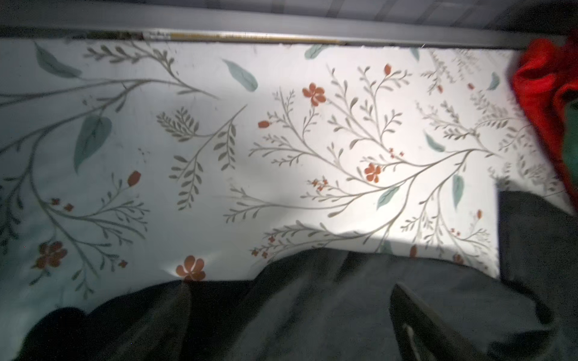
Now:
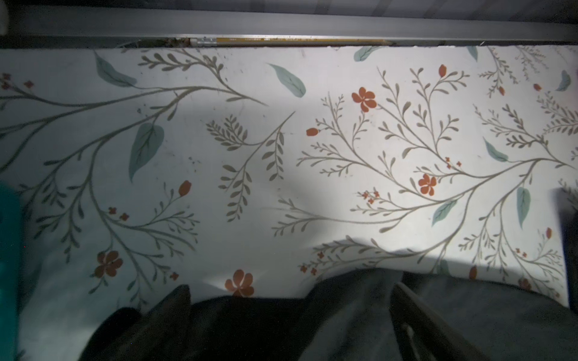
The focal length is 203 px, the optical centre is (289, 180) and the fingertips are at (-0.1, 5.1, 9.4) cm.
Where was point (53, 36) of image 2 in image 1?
out of view
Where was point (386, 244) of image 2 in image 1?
[334, 228]
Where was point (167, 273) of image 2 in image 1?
[115, 261]
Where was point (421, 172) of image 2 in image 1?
[367, 161]
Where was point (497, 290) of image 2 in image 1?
[433, 265]
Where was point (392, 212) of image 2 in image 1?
[339, 198]
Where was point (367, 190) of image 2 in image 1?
[317, 178]
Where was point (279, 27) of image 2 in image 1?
[233, 24]
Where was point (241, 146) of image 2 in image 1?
[192, 137]
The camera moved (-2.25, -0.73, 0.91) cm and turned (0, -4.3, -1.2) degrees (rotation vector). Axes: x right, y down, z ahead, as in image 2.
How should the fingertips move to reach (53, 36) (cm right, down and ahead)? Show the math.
In image 1: out of view, so can't triangulate
Estimated depth ≈ 13.5 cm
Right of the camera ≈ -15.7 cm
Down from the camera ≈ -9.0 cm
From the fingertips = (right, down, depth) − fingertips = (-15.7, -9.0, 13.5) − (-0.1, 5.1, 9.4) = (-15.6, -14.1, 4.1) cm
Between the fingers? no
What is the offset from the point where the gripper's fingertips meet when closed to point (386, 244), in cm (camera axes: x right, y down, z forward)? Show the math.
In image 1: (334, 228)
Lens distortion: small
Without the rotation = (334, 228) rotated by (0, 4.3, 1.2) degrees = (349, 230)
Shift in x = 349 − 386 = -37 px
Pixels from centre = 349 − 289 = 60 px
Depth = (focal length × move right − pixels from centre × move ahead) / shift = (203 × (-2.25) − 60 × 0.91) / (-37) = (-456.75 − 54.6) / (-37) = -511.35 / (-37) = 13.8 cm
Right of the camera ≈ 6.7 cm
Down from the camera ≈ 4.1 cm
From the fingertips = (right, down, depth) − fingertips = (6.7, 4.1, 13.8) − (-0.1, 5.1, 9.4) = (6.8, -1.0, 4.4) cm
Between the fingers? no
